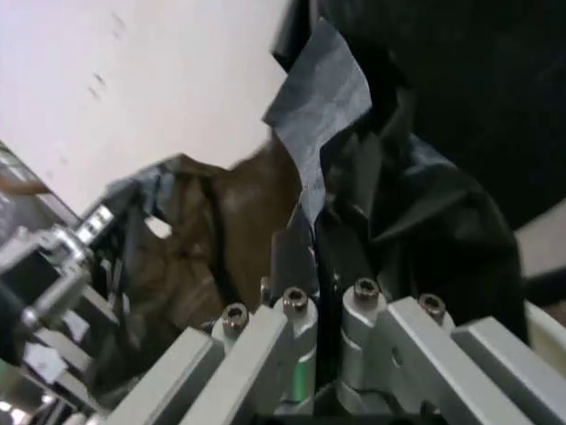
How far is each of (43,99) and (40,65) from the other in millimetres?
57

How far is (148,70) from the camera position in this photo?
0.442 meters

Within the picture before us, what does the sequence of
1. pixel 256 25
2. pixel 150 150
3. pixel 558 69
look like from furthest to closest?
pixel 150 150
pixel 256 25
pixel 558 69

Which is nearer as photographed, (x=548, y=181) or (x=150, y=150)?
(x=548, y=181)

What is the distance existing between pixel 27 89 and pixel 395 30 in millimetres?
635

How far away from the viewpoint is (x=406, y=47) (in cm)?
28.9

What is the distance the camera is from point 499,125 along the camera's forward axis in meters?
0.294

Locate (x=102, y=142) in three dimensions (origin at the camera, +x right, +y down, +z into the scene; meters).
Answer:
(-0.340, -0.098, 0.547)

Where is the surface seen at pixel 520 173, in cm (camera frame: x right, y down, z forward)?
(24.7, -3.0, 30.7)

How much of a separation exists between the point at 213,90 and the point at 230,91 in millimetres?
27

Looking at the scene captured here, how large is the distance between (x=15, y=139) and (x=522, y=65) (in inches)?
34.01

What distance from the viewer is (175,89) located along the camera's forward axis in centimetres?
44.4

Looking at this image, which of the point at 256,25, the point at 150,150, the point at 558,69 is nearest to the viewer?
the point at 558,69

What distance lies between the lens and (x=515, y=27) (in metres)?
0.258

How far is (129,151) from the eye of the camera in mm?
537

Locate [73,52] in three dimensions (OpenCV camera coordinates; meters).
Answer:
(-0.339, -0.194, 0.468)

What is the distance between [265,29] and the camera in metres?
0.361

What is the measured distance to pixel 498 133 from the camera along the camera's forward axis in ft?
0.974

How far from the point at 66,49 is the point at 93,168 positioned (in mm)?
182

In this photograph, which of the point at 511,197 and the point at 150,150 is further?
the point at 150,150

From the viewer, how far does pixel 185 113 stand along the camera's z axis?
1.503 ft

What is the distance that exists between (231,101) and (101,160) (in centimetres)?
32.3
